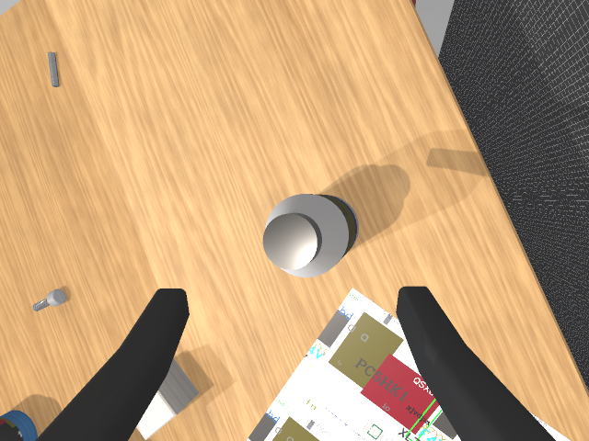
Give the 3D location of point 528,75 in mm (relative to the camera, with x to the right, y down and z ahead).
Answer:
(374, -231, 617)

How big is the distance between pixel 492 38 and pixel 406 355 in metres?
0.640

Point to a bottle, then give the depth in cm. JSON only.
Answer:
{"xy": [310, 233], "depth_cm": 20.1}

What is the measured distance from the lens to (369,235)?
0.301m

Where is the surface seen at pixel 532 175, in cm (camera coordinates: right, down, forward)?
(48.6, -9.1, 78.9)

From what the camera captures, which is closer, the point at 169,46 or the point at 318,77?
the point at 318,77

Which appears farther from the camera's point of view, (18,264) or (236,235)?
(18,264)

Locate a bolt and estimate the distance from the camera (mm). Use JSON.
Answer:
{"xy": [52, 299], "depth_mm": 367}

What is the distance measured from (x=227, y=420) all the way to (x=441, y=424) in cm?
17.9

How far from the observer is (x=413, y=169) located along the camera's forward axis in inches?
11.41

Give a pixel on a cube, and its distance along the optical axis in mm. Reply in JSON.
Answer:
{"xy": [167, 401], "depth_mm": 314}

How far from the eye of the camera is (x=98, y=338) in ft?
1.227

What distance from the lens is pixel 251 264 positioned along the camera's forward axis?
328 mm

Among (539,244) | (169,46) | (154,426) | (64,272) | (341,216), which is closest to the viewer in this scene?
(341,216)

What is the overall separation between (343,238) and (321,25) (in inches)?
7.06

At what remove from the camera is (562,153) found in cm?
61.7

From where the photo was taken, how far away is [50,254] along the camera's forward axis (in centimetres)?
38.3

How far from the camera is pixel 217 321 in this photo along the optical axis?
1.114 ft

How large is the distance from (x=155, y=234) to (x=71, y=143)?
0.406 ft

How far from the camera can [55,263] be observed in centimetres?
38.2
